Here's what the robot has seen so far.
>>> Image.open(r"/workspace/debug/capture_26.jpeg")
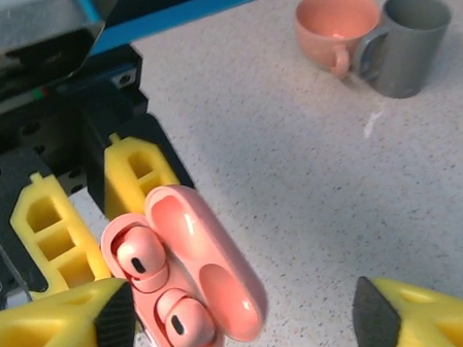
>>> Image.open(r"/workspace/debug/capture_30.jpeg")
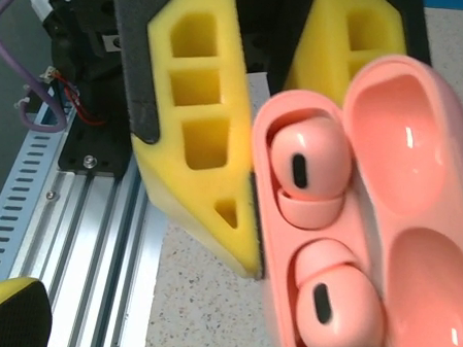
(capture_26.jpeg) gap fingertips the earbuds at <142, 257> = 51 mm
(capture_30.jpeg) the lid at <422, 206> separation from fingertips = 46 mm
